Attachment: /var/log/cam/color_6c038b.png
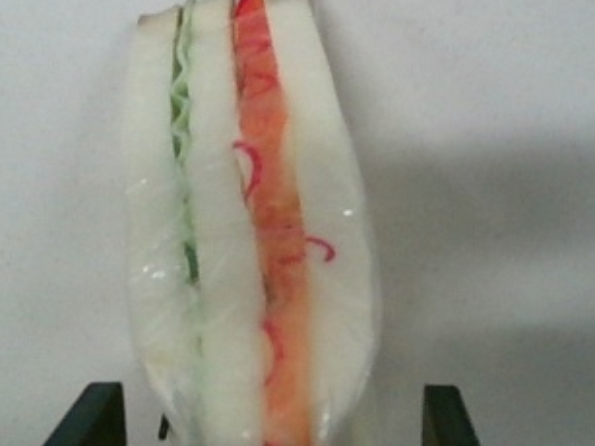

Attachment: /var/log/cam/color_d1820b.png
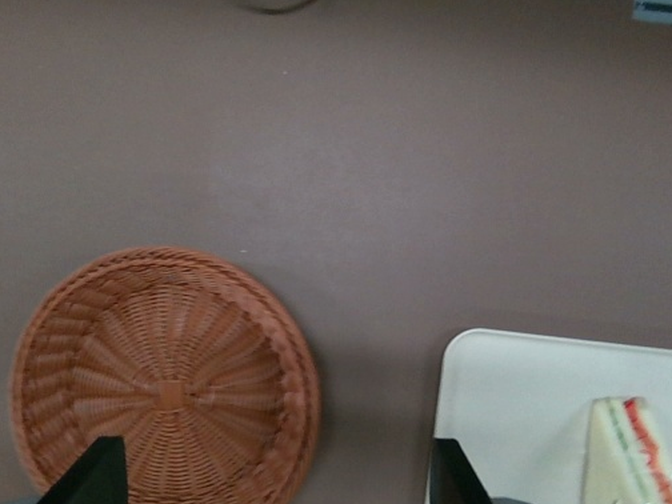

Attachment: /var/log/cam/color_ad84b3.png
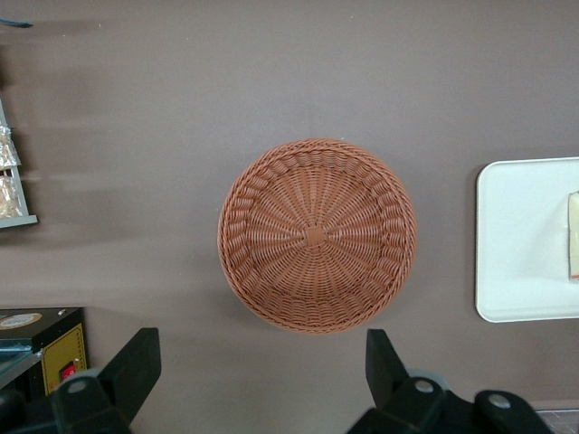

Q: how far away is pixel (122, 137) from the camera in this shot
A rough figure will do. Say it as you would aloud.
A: five hundred fifty-three millimetres
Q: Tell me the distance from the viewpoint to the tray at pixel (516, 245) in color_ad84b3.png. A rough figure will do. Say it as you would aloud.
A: five hundred sixty-eight millimetres
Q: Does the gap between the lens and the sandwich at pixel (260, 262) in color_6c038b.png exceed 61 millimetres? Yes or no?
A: yes
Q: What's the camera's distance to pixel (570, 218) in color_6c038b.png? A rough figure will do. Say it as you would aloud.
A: two hundred eight millimetres
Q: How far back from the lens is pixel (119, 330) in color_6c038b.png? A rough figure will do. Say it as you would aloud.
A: two hundred twenty-five millimetres
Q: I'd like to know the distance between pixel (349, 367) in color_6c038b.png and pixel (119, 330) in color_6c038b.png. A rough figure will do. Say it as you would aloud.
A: one hundred seven millimetres
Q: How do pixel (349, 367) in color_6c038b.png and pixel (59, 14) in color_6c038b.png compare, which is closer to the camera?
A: pixel (349, 367) in color_6c038b.png
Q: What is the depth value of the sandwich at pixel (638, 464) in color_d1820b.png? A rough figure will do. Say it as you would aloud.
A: four hundred forty-five millimetres
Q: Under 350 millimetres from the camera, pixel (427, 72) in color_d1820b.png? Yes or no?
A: no
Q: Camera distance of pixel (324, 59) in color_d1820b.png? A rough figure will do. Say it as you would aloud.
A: five hundred twenty-one millimetres
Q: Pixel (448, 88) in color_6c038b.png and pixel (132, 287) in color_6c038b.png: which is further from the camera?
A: pixel (448, 88) in color_6c038b.png
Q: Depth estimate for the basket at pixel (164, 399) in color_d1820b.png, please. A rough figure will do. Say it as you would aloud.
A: five hundred three millimetres
